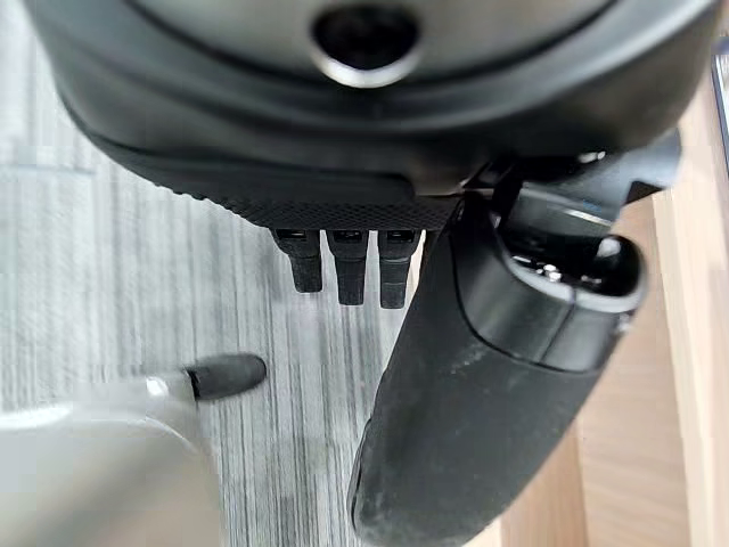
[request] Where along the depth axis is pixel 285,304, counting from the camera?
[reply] 59.7 cm
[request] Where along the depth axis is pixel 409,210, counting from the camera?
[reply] 8.2 cm
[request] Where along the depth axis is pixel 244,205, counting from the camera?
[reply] 9.0 cm
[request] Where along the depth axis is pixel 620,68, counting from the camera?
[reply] 4.4 cm
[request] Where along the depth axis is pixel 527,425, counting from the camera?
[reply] 6.5 cm
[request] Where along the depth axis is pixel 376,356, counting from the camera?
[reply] 65.8 cm
